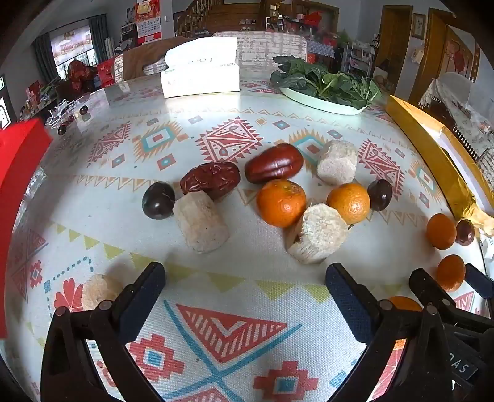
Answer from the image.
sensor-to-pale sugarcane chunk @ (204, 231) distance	4.0 inches
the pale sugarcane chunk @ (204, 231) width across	0.9 inches
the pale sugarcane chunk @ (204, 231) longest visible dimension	1.5 inches
